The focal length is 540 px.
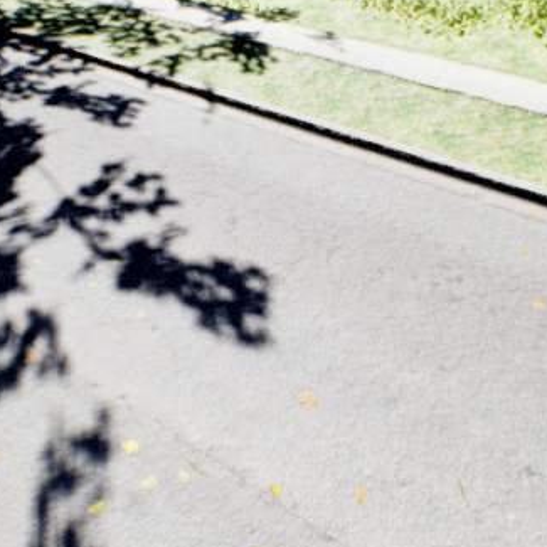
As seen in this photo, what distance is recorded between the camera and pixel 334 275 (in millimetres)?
5112

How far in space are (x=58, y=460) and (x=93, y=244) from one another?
87.0 inches

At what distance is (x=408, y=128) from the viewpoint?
23.0 ft

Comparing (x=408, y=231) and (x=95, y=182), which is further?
(x=95, y=182)

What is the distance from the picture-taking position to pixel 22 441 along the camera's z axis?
154 inches

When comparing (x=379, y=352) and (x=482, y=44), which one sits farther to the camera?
(x=482, y=44)

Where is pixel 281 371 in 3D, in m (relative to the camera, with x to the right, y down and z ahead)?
(0.07, 0.73, 4.33)

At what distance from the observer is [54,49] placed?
356 inches

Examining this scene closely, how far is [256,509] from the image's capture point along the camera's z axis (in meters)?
3.60

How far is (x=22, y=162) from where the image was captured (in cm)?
643

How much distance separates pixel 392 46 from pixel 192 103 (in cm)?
400

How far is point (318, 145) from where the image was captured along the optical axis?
22.5ft

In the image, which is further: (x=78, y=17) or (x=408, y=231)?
(x=78, y=17)

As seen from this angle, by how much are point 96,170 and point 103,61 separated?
3.25 metres

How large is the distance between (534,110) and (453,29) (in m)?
3.66

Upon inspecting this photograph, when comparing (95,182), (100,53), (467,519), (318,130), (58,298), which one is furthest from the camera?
(100,53)

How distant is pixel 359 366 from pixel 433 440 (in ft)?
2.50

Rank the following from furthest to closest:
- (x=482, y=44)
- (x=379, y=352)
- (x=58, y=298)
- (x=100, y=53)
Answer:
(x=482, y=44) > (x=100, y=53) > (x=58, y=298) > (x=379, y=352)

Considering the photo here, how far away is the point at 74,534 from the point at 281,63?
23.9 feet

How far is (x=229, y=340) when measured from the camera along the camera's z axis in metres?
4.54

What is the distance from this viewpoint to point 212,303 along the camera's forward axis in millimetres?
4832

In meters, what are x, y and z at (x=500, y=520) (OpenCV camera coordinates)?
(1.43, 1.52, 3.55)

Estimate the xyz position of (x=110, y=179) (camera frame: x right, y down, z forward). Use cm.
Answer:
(-189, -113, 621)
